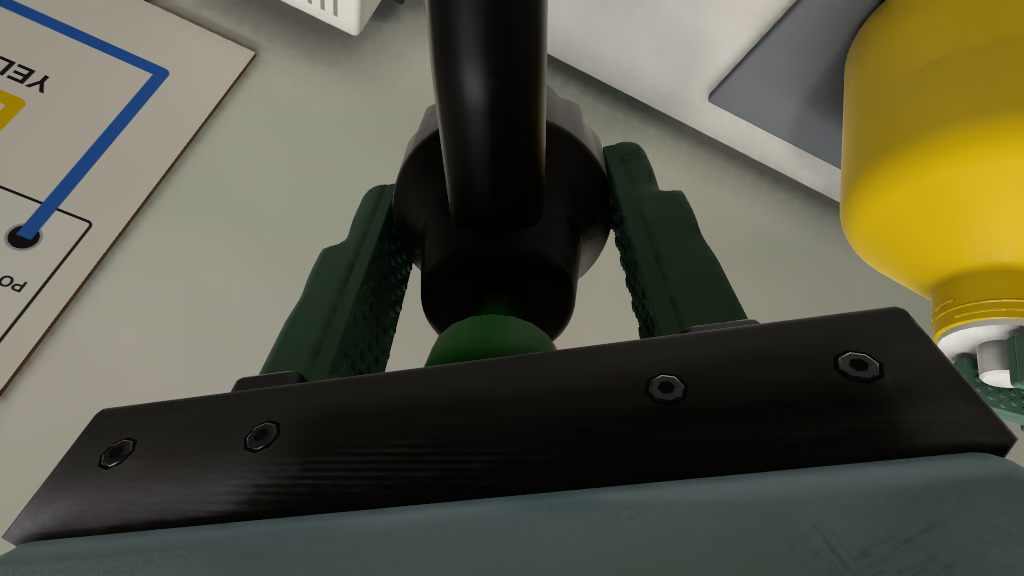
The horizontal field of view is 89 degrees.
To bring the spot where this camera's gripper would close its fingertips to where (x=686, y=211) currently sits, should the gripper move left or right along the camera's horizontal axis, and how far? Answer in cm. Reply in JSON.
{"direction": "right", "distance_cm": 3.8}

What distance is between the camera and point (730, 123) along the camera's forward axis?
0.396 meters

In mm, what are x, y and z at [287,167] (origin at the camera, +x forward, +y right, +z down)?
(313, -136, -73)

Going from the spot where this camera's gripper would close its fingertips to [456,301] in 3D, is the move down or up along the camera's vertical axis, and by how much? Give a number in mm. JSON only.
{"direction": "down", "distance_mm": 30}

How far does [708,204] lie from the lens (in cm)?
40.7

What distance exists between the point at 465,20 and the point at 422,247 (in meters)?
0.052

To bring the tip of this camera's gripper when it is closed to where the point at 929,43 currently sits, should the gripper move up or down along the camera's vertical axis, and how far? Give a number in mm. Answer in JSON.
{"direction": "up", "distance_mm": 86}

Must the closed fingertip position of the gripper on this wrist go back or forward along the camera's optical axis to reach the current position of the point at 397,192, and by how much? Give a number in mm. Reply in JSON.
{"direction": "back", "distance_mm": 20}

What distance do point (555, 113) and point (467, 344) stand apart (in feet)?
0.227

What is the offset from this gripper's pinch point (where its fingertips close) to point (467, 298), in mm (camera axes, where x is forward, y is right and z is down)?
(-44, -7, 29)

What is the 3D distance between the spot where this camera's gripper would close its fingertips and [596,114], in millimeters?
284

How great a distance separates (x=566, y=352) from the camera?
67 millimetres

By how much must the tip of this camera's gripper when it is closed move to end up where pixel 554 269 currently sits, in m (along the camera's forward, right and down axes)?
(-0.047, 0.010, 0.023)

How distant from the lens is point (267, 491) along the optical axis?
5.9 centimetres

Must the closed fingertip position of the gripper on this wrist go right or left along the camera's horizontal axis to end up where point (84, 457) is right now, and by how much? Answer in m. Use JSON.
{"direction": "left", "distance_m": 0.055}

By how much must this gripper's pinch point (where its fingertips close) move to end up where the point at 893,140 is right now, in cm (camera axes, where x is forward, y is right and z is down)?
(8.1, 17.2, -3.9)

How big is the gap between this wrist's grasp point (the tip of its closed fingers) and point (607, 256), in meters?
0.222

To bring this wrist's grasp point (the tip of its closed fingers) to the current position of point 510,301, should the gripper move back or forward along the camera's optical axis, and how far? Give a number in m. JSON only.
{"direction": "back", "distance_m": 0.046}

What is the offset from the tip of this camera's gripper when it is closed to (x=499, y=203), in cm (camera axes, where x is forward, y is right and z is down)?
(-5.3, 0.0, 1.1)

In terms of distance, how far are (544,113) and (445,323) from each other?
1.86 inches
